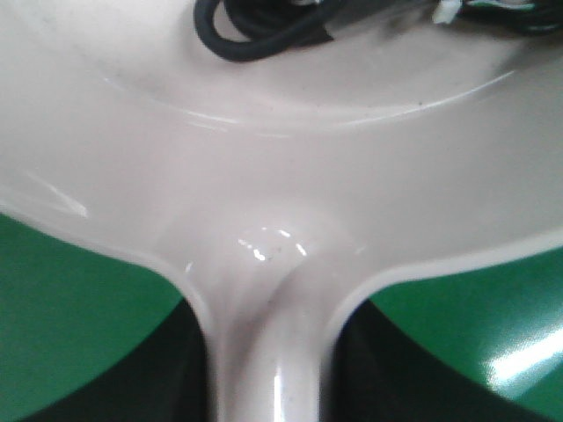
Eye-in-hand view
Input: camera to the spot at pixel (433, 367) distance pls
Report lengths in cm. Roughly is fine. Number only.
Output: 7
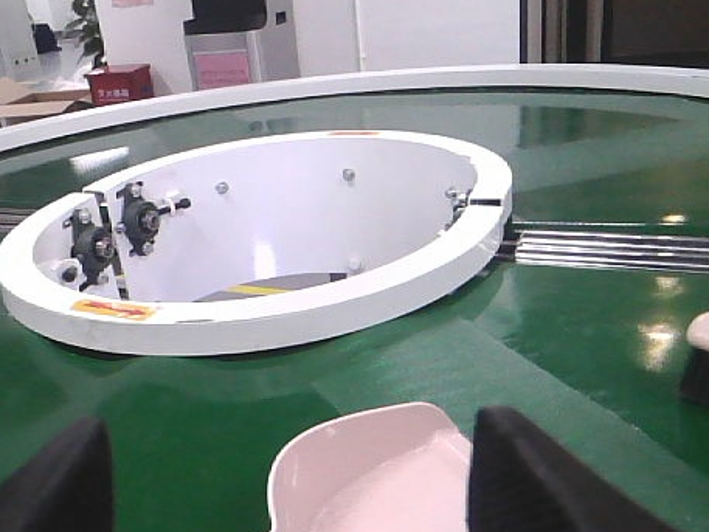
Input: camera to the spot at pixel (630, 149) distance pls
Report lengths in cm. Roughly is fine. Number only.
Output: 110
